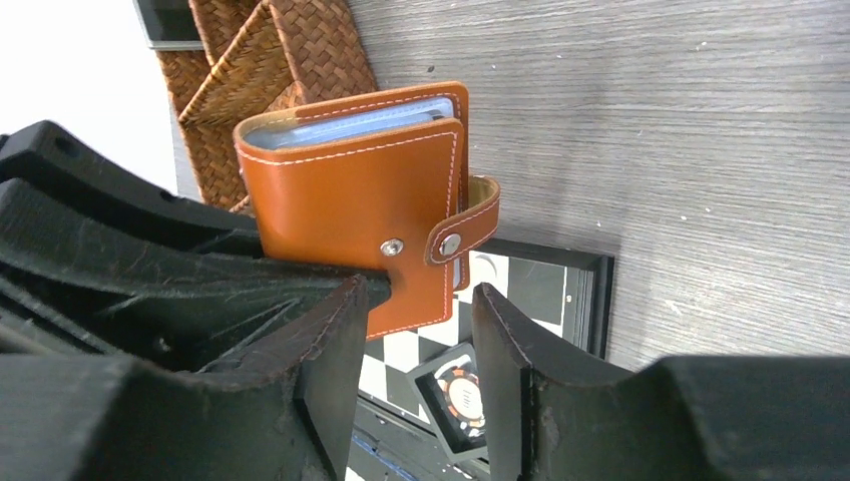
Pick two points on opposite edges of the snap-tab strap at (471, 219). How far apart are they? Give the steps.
True span: about 3.9 cm
Edge pixels: (439, 264), (497, 184)
Span in the image = sqrt((497 - 439)^2 + (264 - 184)^2) = 99 px
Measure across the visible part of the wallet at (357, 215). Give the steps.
True span: about 9.1 cm
Edge pixels: (261, 240), (496, 181)
Span in the image = sqrt((496 - 261)^2 + (240 - 181)^2) = 242 px
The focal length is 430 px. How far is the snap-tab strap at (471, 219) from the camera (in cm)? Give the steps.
Distance = focal length * true span / span in the image = 430 * 3.9 / 99 = 16.9 cm
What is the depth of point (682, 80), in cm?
21.9
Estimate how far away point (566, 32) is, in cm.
25.0
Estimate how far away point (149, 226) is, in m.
0.143
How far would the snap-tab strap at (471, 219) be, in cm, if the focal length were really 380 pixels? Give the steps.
Distance = focal length * true span / span in the image = 380 * 3.9 / 99 = 15.0 cm
